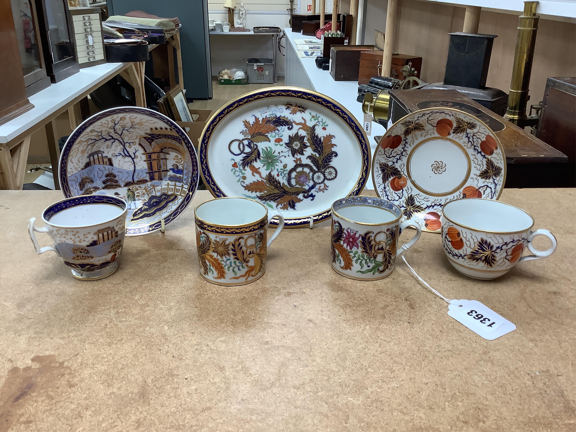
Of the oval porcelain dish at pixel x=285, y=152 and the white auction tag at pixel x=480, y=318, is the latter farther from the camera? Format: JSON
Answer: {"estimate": false}
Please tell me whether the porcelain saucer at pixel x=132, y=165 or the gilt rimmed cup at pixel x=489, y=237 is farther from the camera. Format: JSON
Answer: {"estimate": "porcelain saucer"}
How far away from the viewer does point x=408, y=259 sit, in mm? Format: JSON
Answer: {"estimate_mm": 719}
